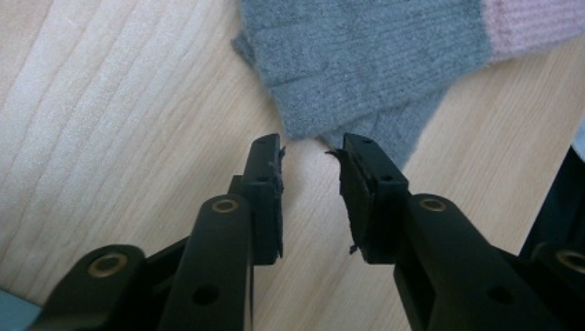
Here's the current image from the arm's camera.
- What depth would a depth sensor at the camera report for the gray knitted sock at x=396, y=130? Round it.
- 14 cm
